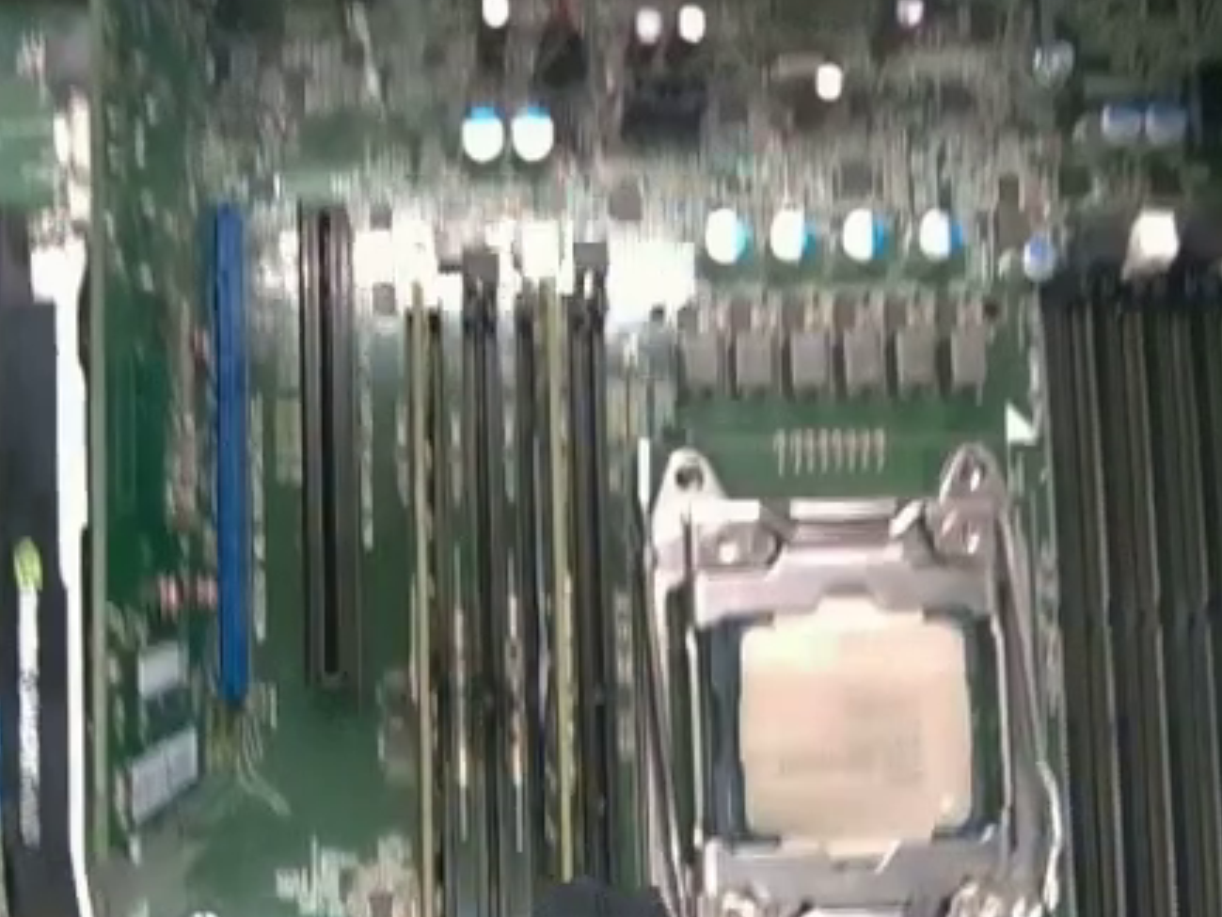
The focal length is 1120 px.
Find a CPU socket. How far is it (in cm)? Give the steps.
Position in the image: (850, 715)
Edges: (655, 721), (1042, 717)
Size in pixels = √((1042 - 655)² + (721 - 717)²) = 387 px
True size ≈ 7.3 cm
Distance = focal length × true size / size in pixels = 1120 × 7.3 / 387 = 21.1 cm
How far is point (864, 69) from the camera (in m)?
0.221
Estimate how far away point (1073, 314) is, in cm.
21.6
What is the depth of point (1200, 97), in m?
0.224
